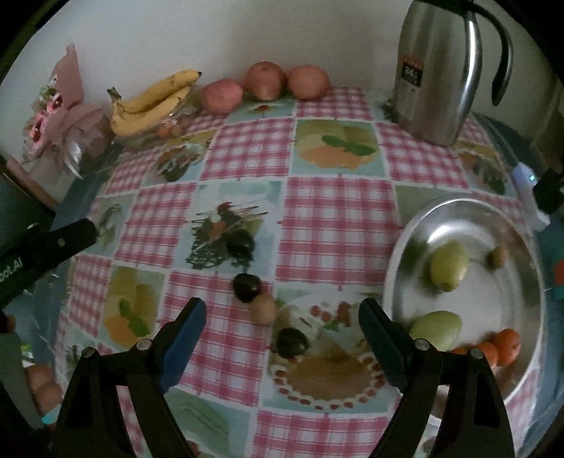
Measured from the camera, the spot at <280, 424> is 14cm away.
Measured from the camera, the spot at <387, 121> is 27cm away.
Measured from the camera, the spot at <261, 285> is 20cm away.
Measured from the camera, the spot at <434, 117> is 20cm away.
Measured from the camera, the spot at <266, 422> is 14cm away.
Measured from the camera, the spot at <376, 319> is 9cm away.
